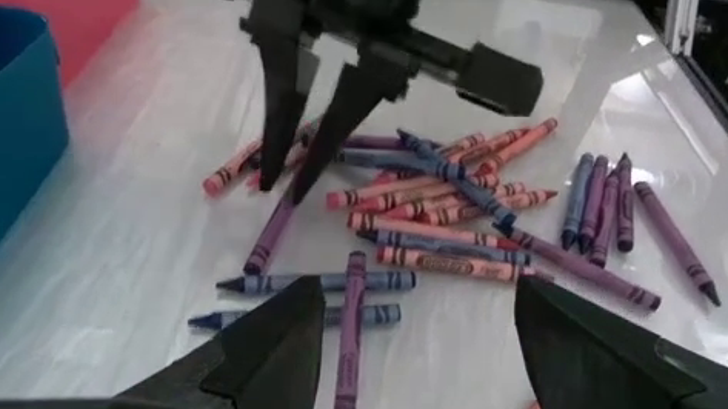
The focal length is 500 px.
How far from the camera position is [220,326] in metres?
0.22

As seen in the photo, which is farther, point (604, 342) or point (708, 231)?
point (708, 231)

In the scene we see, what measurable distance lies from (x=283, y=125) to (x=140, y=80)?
15.8cm

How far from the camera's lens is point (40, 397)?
196 millimetres

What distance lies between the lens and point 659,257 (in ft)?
0.96

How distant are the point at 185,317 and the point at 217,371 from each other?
0.584 ft

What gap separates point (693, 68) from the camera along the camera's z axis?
48.3 cm

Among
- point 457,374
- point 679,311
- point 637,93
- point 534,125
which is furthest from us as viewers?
point 637,93

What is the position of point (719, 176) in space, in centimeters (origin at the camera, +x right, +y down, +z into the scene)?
(26.4, -2.1, 36.3)

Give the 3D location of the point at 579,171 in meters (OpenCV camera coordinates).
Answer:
(0.143, -0.022, 0.329)

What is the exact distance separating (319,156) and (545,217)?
145 mm

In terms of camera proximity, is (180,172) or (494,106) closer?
(494,106)

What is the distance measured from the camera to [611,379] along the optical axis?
68 mm

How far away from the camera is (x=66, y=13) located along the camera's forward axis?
1.024ft

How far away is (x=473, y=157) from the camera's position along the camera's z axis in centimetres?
32.3

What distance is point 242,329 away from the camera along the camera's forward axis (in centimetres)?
7.9

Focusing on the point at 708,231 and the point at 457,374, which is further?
the point at 708,231

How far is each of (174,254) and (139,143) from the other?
0.298 ft

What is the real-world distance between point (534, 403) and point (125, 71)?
0.33 m

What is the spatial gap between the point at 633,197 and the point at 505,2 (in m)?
0.30

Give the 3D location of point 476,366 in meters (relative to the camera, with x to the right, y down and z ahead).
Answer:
(0.053, 0.076, 0.231)

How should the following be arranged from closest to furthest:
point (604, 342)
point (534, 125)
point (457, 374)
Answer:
point (604, 342) < point (457, 374) < point (534, 125)

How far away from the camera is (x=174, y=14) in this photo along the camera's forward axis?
419 mm
